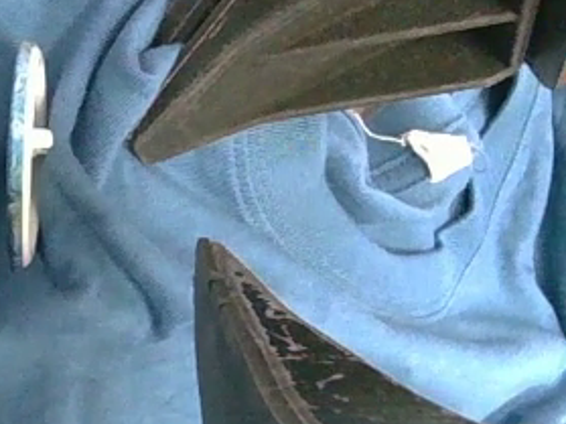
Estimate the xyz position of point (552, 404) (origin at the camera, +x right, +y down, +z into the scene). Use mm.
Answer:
(87, 64, 316)

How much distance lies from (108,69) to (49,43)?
0.045 ft

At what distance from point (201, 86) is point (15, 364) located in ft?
0.22

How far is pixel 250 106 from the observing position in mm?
184

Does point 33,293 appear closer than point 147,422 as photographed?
Yes

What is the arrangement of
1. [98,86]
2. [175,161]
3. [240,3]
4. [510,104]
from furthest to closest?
[510,104] → [175,161] → [98,86] → [240,3]

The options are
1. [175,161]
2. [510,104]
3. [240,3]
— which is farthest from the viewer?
[510,104]

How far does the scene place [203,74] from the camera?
0.17 meters

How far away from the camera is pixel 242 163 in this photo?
0.22 meters

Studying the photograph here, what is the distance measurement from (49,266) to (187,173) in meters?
0.04

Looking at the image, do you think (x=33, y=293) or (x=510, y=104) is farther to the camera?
(x=510, y=104)

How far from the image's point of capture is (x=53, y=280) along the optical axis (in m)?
0.18

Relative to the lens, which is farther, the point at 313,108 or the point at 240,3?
the point at 313,108

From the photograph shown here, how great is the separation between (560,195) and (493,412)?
8.3 cm

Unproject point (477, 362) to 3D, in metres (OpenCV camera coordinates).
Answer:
(0.056, 0.045, 0.280)

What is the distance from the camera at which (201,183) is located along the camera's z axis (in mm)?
213

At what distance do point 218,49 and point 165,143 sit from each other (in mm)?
30

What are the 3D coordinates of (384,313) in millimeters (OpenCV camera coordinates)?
(28, 29, 270)

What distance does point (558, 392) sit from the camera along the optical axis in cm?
32.2

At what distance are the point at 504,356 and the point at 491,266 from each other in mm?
31

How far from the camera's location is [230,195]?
219 mm

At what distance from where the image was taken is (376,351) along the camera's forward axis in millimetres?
260

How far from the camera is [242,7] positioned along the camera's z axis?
0.16 m
